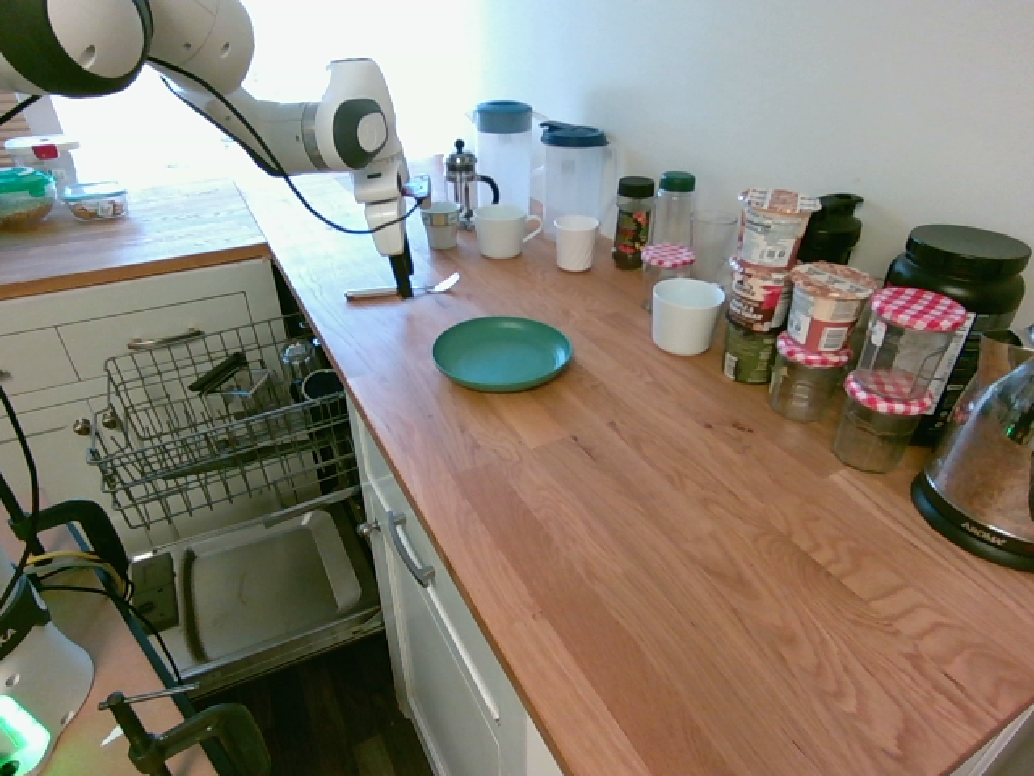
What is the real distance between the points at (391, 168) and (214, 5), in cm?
35.1
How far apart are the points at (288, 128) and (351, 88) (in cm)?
9.8
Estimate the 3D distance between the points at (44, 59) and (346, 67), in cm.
46.0
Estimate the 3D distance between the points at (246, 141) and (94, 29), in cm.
38.5
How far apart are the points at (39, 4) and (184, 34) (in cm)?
16.6
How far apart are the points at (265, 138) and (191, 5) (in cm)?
27.0
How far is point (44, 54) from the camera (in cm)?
42.2
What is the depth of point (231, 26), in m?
0.592
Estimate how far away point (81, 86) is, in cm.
44.8
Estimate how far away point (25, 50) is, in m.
0.421
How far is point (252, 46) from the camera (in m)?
0.626
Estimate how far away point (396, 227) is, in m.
0.899
